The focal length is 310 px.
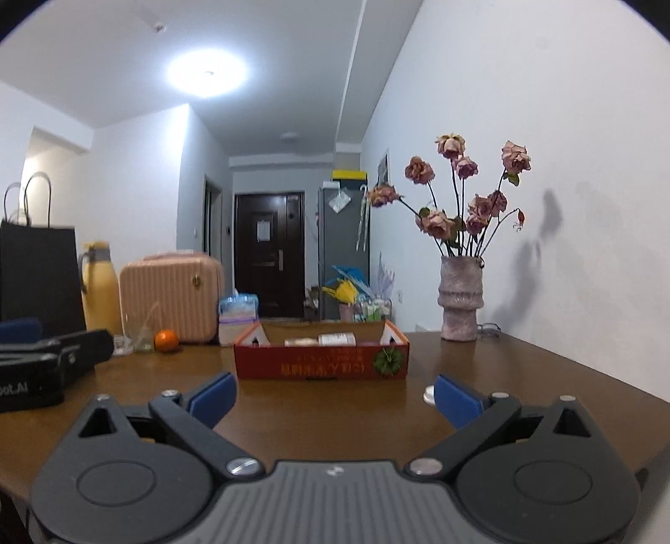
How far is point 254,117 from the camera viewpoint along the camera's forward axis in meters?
3.159

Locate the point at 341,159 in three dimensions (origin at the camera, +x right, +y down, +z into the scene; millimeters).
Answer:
(57, -1923, 3861)

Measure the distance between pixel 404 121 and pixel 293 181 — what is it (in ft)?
10.735

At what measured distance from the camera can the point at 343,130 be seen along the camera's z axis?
3.378m

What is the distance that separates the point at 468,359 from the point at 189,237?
3.222 meters

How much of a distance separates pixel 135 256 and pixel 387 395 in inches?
123.63

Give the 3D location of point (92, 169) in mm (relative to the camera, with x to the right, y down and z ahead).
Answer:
(-2831, -1549, 2517)

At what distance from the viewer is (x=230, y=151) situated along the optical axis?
422.4 centimetres

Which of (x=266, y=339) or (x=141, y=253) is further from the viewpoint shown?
(x=141, y=253)

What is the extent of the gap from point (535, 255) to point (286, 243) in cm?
451.9

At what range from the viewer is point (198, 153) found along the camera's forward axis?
10.197 ft

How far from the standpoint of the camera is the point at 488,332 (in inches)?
35.60

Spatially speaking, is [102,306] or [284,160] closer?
[102,306]

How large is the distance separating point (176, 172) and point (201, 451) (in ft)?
10.935

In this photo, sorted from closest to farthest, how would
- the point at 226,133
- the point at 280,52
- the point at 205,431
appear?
the point at 205,431 < the point at 280,52 < the point at 226,133

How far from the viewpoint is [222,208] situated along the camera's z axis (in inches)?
170.69

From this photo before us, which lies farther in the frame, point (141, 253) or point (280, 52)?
point (141, 253)

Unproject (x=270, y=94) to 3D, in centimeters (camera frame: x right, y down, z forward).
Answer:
(-68.7, -214.0, 263.1)

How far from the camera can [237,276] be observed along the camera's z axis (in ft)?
16.217

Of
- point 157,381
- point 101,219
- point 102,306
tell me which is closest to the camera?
point 157,381

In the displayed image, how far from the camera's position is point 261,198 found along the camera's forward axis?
484.3 cm

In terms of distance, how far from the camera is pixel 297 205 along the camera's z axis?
4906mm

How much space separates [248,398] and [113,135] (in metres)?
3.782
